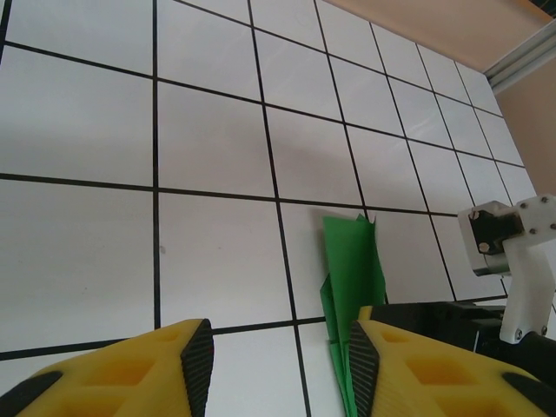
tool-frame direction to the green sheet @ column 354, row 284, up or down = down
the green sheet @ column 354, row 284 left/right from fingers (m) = right: 0.064
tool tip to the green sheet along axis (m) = 0.168
